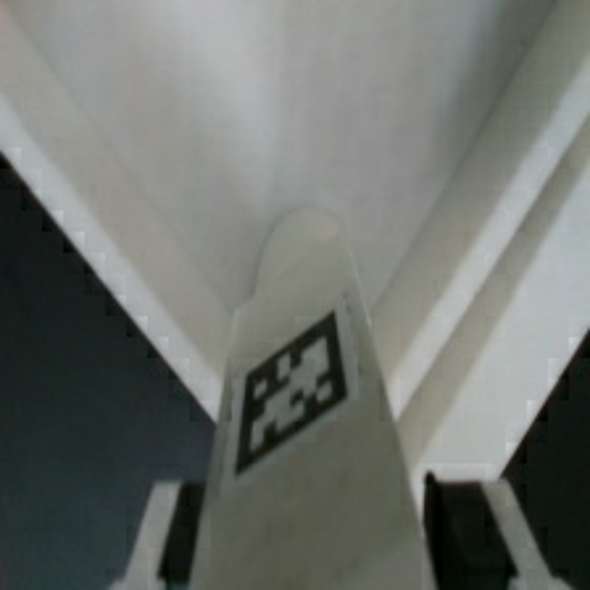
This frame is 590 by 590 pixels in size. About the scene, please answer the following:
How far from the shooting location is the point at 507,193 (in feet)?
0.357

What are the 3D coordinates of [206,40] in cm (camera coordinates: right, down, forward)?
(-2.7, -4.1, 12.1)

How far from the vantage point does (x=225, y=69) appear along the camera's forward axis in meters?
0.122

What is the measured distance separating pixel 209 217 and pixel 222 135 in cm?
1.5

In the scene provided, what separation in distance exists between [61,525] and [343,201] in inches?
4.83

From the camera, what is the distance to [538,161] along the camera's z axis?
0.104m

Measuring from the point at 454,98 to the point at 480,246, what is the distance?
0.029 meters

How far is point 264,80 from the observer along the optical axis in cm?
12.3

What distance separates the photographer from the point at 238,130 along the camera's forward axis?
126 millimetres

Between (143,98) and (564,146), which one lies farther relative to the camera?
(143,98)

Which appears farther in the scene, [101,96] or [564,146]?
[101,96]

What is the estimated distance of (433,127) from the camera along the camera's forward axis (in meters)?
0.126

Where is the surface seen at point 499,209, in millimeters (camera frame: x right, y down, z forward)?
(52, -12, 109)

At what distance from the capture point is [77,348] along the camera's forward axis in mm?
140

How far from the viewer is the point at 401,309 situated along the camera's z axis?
0.125 metres

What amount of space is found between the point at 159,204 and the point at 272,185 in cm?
3.5

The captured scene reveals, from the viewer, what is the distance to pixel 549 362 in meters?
0.113

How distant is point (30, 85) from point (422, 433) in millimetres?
120

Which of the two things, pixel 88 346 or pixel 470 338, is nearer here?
pixel 470 338

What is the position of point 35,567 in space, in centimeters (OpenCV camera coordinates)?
(-10.0, 5.9, 15.7)

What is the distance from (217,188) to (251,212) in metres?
0.011
